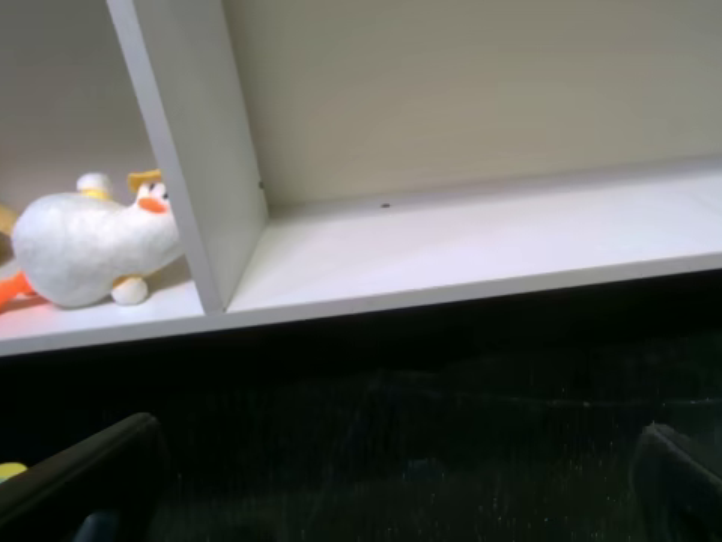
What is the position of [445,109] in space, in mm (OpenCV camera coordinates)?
(79, -148, 449)

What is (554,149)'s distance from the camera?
0.466 meters

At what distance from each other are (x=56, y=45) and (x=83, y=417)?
29.6cm

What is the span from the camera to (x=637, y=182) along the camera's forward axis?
0.425m

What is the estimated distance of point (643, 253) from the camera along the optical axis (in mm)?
309

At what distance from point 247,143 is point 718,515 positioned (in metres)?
0.421

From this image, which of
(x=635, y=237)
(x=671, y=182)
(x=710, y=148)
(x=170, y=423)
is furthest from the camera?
(x=710, y=148)

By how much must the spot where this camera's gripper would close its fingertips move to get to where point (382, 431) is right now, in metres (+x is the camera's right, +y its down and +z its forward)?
(0.007, 0.076, 0.231)

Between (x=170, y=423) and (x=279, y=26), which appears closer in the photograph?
(x=170, y=423)

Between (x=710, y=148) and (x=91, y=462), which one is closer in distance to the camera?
(x=91, y=462)

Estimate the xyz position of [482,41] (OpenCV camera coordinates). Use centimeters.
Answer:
(10.6, -20.0, 42.3)

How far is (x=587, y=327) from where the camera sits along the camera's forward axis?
390mm

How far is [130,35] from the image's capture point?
0.826 feet

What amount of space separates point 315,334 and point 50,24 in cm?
32.6

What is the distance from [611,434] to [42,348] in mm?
360

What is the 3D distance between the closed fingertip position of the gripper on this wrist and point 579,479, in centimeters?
22.5

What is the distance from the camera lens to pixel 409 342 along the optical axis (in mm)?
413

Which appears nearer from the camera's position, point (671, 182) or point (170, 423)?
point (170, 423)

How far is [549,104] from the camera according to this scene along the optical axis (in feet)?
1.465

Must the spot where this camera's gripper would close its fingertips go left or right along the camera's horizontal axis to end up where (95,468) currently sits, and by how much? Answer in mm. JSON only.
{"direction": "left", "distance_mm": 49}

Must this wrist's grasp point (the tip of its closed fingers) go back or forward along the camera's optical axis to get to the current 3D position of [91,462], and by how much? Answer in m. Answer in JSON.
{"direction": "back", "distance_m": 0.019}

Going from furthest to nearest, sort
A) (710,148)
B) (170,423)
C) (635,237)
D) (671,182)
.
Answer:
1. (710,148)
2. (671,182)
3. (170,423)
4. (635,237)

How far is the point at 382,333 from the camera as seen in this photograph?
432mm

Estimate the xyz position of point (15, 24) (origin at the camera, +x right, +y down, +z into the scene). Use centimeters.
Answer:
(-26.9, -19.3, 40.8)

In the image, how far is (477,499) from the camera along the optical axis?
27.0cm

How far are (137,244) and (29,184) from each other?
208 mm

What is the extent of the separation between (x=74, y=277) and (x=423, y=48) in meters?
0.324
